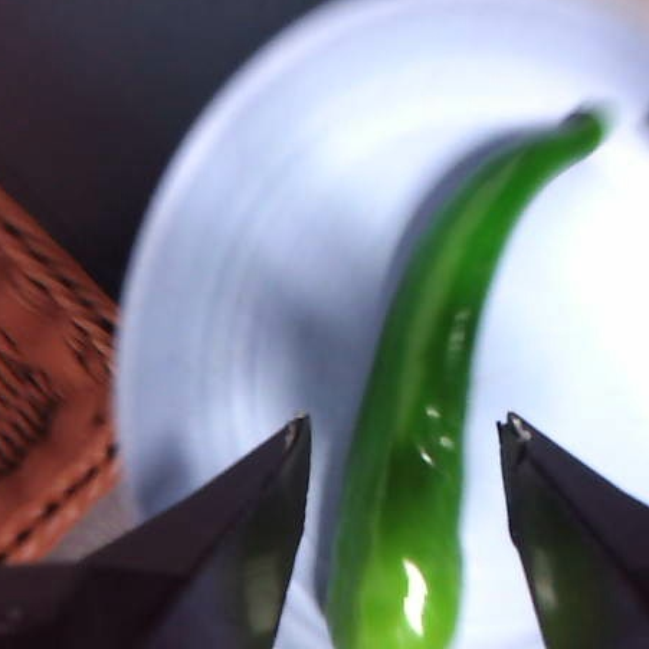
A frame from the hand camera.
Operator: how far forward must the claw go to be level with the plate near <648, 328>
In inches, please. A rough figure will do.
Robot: About 4 inches, forward only.
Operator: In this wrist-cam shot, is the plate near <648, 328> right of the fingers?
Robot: yes
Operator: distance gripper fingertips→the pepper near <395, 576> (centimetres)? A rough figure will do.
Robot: approx 8 centimetres
